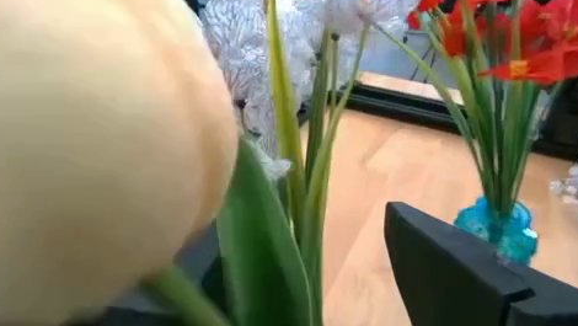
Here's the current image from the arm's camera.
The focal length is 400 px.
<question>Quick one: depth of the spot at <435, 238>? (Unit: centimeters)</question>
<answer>Approximately 8.1 cm.</answer>
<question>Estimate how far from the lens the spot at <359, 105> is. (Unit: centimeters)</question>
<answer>Around 67.1 cm.</answer>
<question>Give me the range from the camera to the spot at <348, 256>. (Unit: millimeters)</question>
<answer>Somewhere near 404 mm.</answer>
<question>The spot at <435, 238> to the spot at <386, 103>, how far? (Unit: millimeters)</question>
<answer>They're about 603 mm apart.</answer>
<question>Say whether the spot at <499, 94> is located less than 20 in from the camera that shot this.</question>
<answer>Yes</answer>
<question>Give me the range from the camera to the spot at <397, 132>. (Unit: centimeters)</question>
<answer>61.1 cm.</answer>
